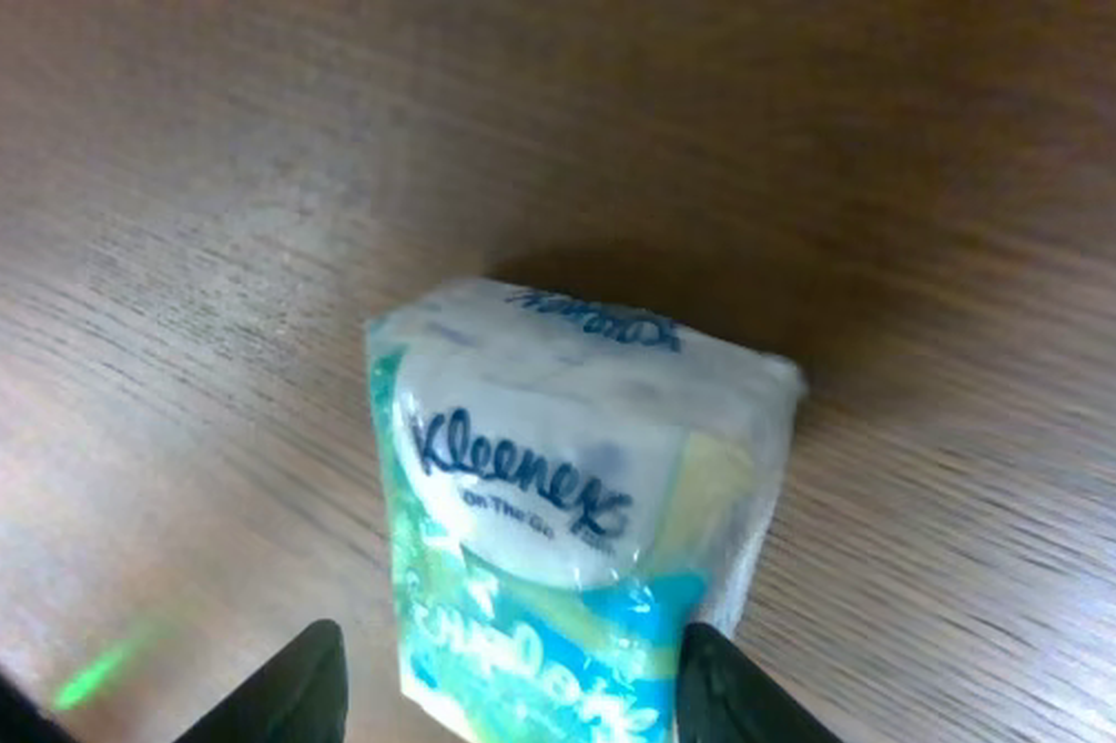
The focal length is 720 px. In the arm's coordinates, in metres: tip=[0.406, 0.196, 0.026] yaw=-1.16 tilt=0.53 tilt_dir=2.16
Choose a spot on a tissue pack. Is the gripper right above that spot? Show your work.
Tissue pack: at (584, 424)
Spot straight below the gripper: (504, 660)
Offset right in the image ~ 0.007 m
Offset up in the image ~ 0.037 m
Image right, in the arm's axes = (cos(yaw), sin(yaw)) = (cos(-1.16), sin(-1.16)) = (0.399, -0.917)
Image up, in the arm's axes = (-sin(yaw), cos(yaw)) = (0.917, 0.399)
Move = offset right * image right + offset up * image up = 0.007 * (0.399, -0.917) + 0.037 * (0.917, 0.399) = (0.037, 0.008) m
Target = tip + move = (0.406, 0.196) + (0.037, 0.008) = (0.443, 0.204) m
Distance to move = sqrt(0.037**2 + 0.008**2) = 0.038 m
Lined up (within 0.02 m)? 0.038 >= 0.02, so no
